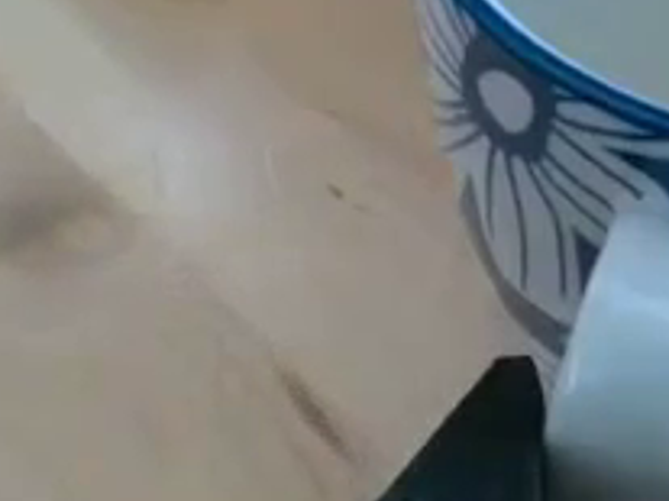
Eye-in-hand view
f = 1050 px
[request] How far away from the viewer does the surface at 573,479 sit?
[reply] About 8.8cm
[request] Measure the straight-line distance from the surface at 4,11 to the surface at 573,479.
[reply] About 26.5cm
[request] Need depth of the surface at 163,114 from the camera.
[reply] About 26.7cm
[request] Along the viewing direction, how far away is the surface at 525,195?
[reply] About 10.9cm
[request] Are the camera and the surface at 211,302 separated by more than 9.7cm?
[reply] Yes
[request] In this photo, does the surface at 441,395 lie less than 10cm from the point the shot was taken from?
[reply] No
